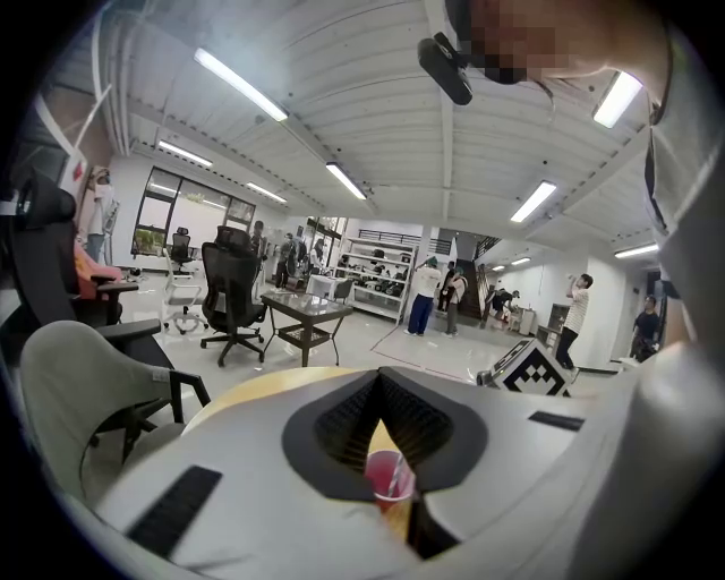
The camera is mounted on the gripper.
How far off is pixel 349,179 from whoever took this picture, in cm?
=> I'd estimate 241.9 centimetres.
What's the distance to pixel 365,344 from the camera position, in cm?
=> About 216.4 centimetres.
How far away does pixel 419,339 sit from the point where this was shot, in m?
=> Maybe 2.771 metres.
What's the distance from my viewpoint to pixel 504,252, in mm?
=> The depth is 3863 millimetres.
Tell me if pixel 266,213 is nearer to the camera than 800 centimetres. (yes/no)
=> yes
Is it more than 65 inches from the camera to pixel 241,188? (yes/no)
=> yes
